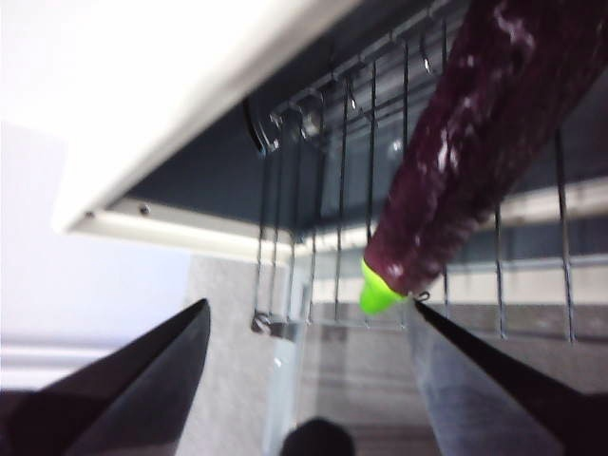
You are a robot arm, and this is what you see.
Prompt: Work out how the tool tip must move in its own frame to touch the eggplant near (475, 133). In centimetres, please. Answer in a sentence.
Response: The hand-frame displacement from the fingertips to the eggplant near (475, 133) is 5.3cm to the right, 5.0cm up and 2.4cm forward.

